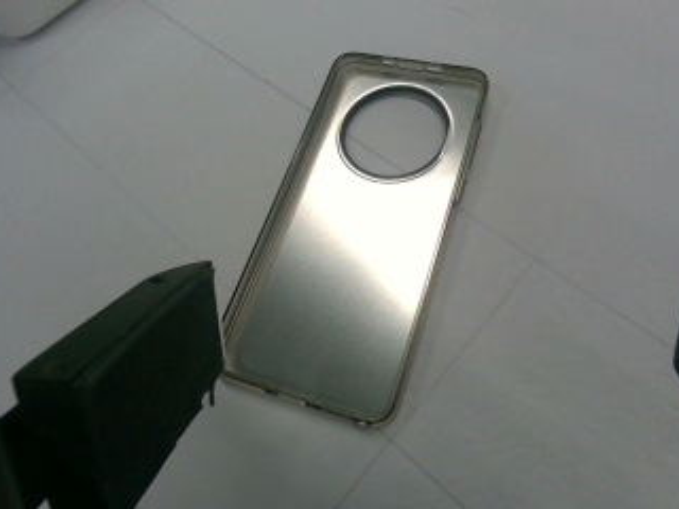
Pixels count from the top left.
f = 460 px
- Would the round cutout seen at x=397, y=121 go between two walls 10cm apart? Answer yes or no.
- Yes.
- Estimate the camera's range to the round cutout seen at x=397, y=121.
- Estimated at 22.8cm.
